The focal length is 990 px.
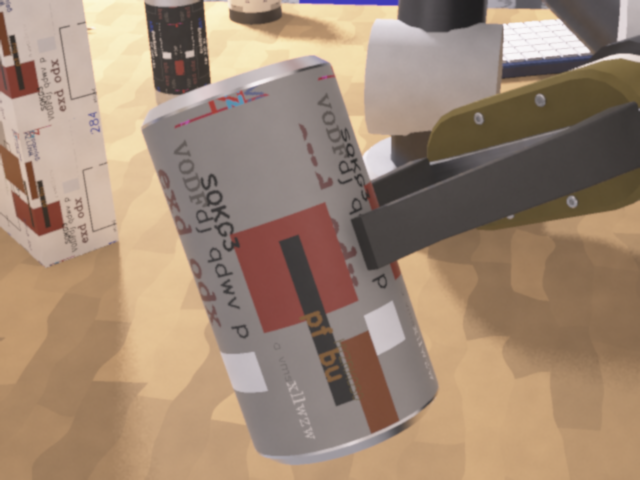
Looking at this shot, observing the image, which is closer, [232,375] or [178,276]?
[232,375]

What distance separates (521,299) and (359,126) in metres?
0.308

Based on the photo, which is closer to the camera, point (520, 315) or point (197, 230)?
point (197, 230)

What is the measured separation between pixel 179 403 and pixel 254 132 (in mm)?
306

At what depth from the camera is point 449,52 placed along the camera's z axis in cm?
68.6

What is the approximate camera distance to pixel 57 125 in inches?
26.14

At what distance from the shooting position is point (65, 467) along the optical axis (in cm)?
52.3

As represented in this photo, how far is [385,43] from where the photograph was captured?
2.287 feet

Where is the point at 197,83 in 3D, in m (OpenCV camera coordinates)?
(-0.117, -0.150, 0.946)

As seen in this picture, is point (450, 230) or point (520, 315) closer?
point (450, 230)

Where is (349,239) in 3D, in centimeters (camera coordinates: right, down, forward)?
(0.9, 0.0, 30.4)

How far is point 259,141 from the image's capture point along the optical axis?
0.966 feet

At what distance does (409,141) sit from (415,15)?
3.55 inches

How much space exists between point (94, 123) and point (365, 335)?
428 millimetres

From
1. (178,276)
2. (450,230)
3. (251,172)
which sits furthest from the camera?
(178,276)

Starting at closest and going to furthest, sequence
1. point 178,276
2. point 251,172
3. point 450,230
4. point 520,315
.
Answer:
point 251,172 < point 450,230 < point 520,315 < point 178,276

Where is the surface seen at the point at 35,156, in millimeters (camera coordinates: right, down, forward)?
(-191, -56, 663)

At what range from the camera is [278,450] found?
0.313m

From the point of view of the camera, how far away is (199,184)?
30.0 cm

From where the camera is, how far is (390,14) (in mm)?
1197

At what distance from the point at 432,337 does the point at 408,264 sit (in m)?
0.088

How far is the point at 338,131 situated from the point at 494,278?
38.5 cm

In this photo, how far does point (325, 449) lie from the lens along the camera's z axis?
305mm
